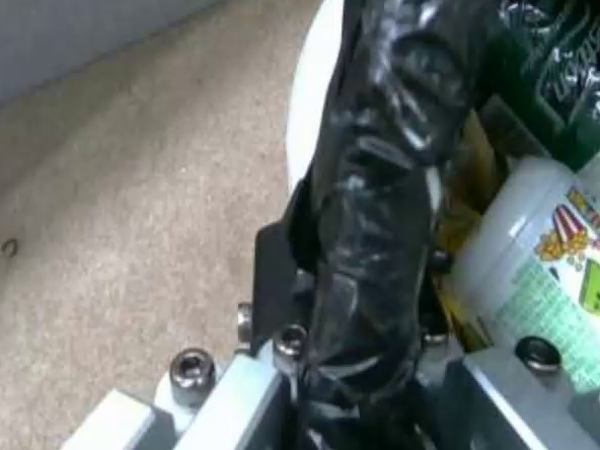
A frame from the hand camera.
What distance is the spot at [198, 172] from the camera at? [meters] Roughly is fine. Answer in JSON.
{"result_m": 0.46}
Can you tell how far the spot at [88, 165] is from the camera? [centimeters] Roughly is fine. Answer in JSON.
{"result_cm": 47}
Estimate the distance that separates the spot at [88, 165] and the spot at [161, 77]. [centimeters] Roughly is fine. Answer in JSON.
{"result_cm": 10}
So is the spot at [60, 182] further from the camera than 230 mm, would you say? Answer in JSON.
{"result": true}
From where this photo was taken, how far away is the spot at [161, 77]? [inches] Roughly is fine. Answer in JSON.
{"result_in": 20}
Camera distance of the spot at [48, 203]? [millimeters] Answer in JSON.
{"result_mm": 460}
